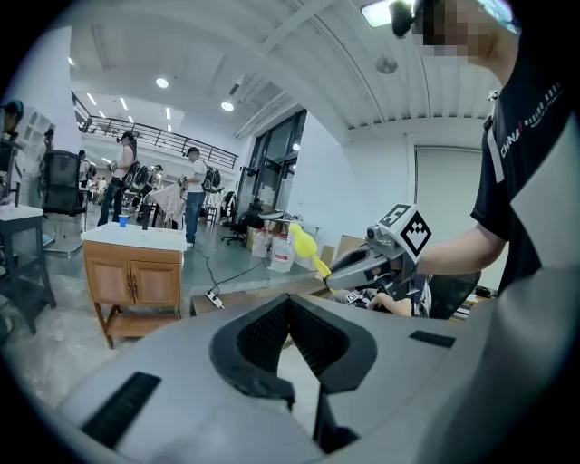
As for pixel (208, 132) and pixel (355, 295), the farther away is pixel (208, 132).
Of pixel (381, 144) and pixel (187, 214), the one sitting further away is pixel (187, 214).
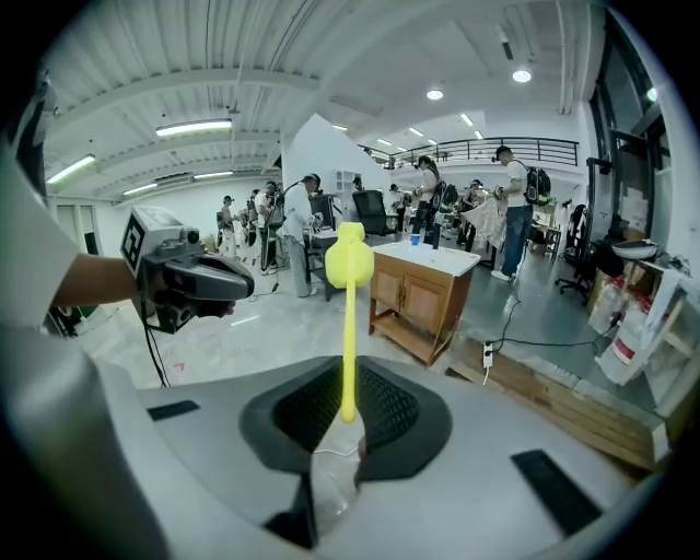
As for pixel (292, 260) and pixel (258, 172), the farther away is pixel (258, 172).
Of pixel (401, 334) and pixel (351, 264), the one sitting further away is pixel (401, 334).
